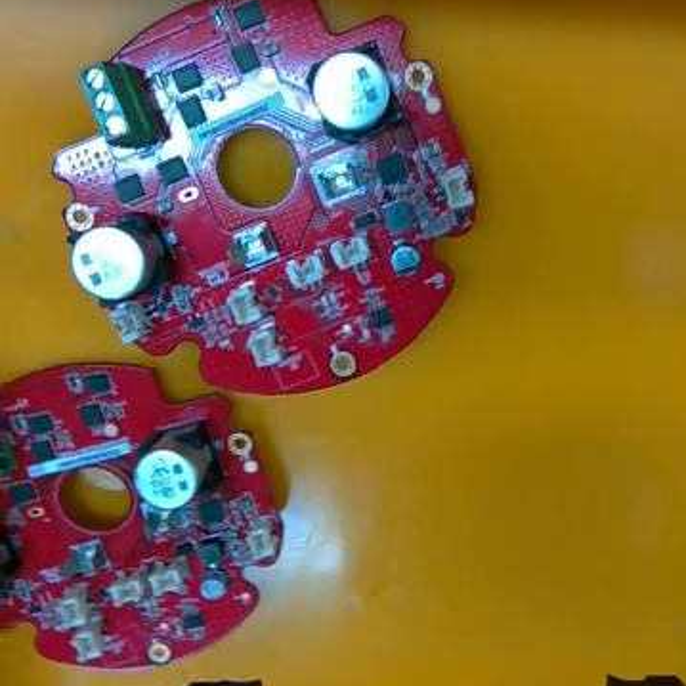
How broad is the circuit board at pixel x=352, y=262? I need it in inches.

3.5 in

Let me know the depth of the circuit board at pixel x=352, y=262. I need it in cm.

17.1 cm

